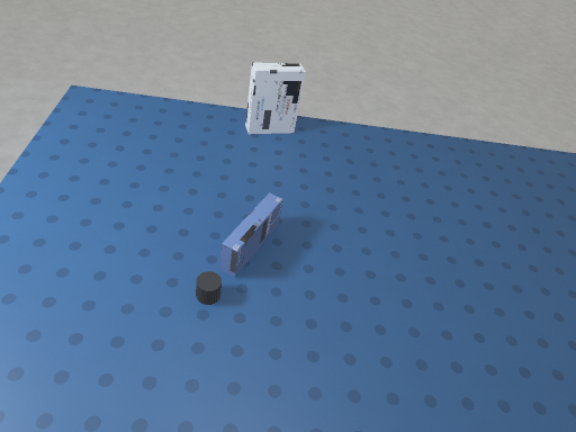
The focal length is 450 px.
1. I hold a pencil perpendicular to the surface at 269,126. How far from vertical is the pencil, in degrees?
90 degrees
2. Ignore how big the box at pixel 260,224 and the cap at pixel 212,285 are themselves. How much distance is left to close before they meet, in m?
0.019 m
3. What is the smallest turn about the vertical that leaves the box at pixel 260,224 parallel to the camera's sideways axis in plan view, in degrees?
62 degrees
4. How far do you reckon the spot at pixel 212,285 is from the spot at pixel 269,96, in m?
0.289 m
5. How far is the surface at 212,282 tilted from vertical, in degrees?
89 degrees
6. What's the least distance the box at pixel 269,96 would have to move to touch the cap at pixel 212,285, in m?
0.263 m
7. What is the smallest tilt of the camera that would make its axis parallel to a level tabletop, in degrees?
43 degrees
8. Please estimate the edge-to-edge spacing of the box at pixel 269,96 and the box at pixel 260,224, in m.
0.166 m
